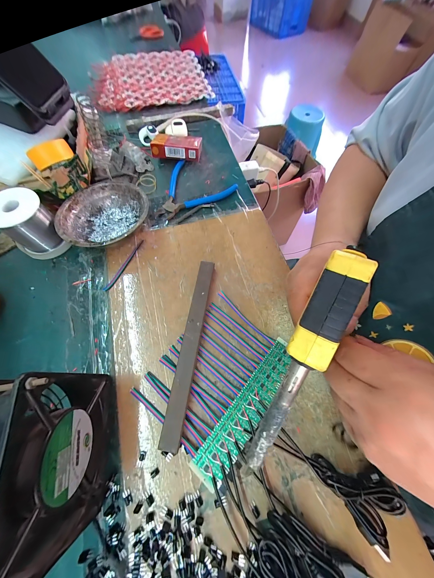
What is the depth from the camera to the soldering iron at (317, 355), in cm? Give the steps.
Edges: (358, 250), (248, 473)
Physical size across the line of sight ≈ 18.2 cm
Size in pixels = √((358 - 248)² + (473 - 250)²) = 249 px
Focal length ≈ 200 px
Depth = focal length × physical size / size in pixels = 200 × 18.2 / 249 = 14.6 cm
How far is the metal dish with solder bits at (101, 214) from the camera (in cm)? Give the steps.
Edges: (59, 235), (144, 193)
Physical size across the line of sight ≈ 14.4 cm
Size in pixels = √((144 - 59)² + (235 - 193)²) = 95 px
Depth = focal length × physical size / size in pixels = 200 × 14.4 / 95 = 30.3 cm
